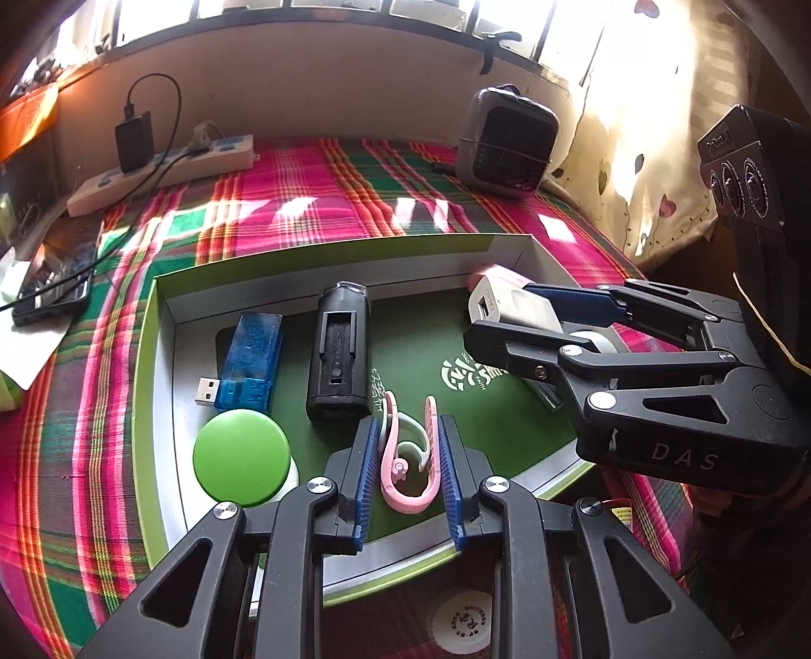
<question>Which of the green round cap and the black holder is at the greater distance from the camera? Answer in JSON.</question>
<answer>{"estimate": "black holder"}</answer>
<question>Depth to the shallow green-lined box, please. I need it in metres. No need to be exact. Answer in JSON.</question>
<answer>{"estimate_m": 0.12}</answer>
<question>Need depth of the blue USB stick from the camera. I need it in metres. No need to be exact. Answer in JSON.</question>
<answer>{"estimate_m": 0.12}</answer>
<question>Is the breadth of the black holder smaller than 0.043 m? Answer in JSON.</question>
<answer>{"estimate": true}</answer>
